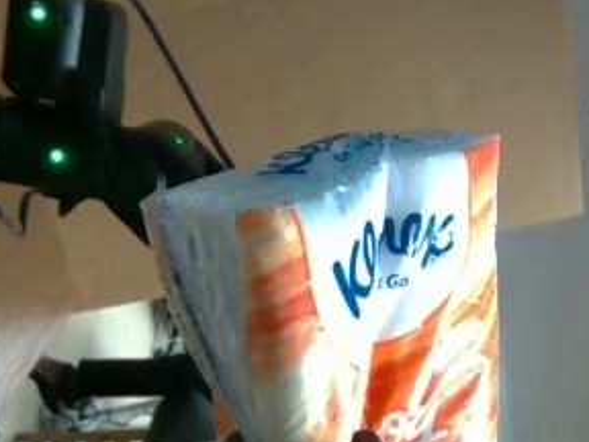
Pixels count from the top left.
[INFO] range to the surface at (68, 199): 42 cm
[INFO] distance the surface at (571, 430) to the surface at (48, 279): 377 cm
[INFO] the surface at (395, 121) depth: 93 cm
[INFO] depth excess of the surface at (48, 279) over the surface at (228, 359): 87 cm
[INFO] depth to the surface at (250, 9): 89 cm
